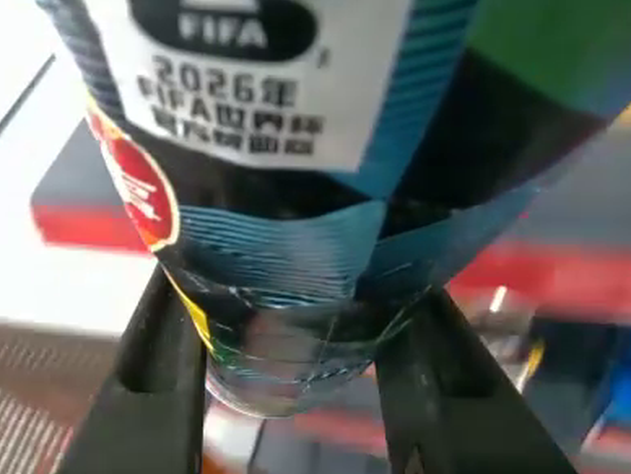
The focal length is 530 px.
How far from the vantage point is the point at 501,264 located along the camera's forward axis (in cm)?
33.2

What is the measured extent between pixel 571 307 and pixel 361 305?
301 millimetres

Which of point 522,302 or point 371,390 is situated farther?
point 371,390

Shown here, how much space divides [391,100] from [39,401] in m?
0.506

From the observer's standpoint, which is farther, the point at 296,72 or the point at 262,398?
the point at 262,398

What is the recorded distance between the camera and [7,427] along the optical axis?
1.431ft

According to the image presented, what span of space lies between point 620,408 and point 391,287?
22.84 inches

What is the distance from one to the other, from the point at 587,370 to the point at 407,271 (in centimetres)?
70.5

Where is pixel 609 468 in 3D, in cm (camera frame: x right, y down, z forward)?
(31.6, 25.2, 61.6)

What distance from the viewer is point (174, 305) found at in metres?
0.093

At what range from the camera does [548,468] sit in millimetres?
72

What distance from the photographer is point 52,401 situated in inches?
17.59

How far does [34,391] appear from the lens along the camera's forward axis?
0.450m

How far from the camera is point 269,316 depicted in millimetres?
70

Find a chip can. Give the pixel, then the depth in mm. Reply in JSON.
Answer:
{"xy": [290, 137], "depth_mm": 44}

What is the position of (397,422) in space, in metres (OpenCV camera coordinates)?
(0.013, 0.031, 0.091)

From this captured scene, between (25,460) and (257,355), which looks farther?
(25,460)

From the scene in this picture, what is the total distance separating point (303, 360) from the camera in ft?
0.276
